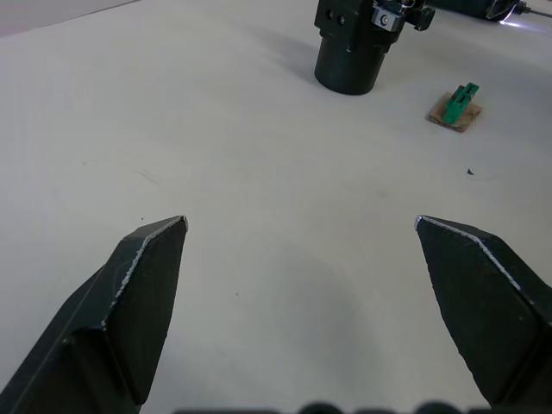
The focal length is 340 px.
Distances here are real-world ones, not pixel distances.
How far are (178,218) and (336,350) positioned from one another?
0.074 m

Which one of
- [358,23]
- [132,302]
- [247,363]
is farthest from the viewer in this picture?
[358,23]

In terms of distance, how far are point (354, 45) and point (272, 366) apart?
0.195 metres

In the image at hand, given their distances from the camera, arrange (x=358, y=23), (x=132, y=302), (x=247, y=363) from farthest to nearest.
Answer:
(x=358, y=23)
(x=247, y=363)
(x=132, y=302)

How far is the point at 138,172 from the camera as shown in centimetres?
16.9

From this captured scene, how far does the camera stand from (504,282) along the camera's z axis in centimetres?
6.6

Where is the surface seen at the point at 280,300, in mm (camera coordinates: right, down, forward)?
(2, 38, 134)

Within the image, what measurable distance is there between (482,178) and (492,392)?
0.164 metres

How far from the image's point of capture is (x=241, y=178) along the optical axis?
17.5 cm

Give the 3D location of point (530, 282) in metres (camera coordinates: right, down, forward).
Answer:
(0.048, 0.015, 0.064)

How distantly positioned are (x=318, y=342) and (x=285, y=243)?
0.144ft

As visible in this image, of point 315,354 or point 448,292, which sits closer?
point 448,292

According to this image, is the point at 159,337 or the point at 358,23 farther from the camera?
the point at 358,23

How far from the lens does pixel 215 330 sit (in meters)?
0.122

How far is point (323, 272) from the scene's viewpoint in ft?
0.468

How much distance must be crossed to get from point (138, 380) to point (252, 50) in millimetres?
254

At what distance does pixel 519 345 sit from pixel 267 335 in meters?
0.082

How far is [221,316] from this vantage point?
126mm

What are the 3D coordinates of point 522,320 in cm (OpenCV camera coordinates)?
(4.5, 2.1, 6.2)

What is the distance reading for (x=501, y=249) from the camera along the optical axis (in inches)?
2.79

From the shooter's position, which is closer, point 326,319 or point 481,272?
point 481,272

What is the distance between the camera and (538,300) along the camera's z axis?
0.200 feet

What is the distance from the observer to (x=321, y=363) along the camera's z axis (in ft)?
0.392
